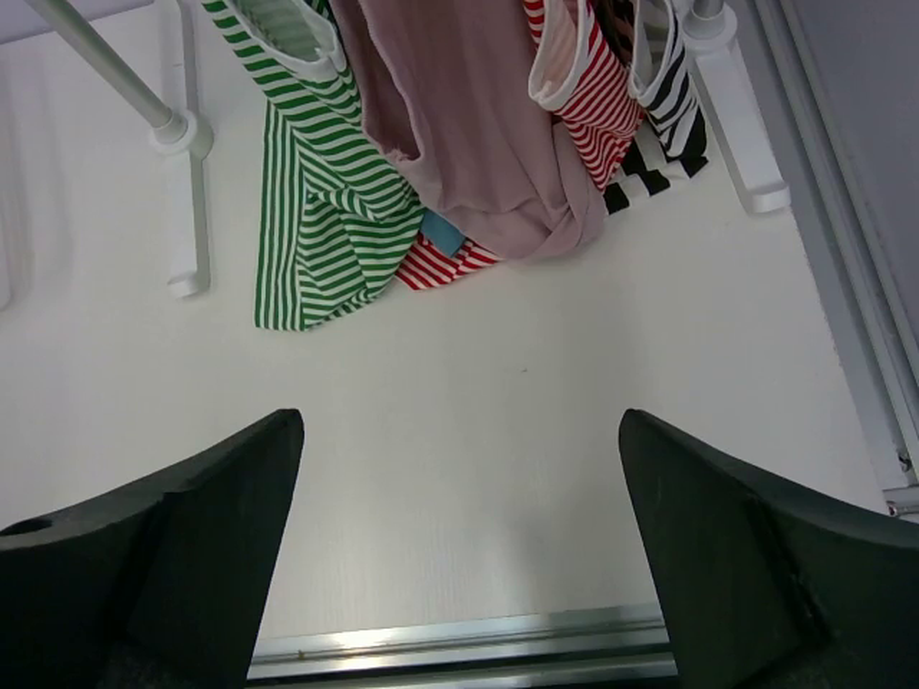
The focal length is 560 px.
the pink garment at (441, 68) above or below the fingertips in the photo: above
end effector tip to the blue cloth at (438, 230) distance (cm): 33.5
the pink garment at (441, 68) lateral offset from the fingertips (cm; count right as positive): -1.3
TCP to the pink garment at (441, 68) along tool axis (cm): 30.4
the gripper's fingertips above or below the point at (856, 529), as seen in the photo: above
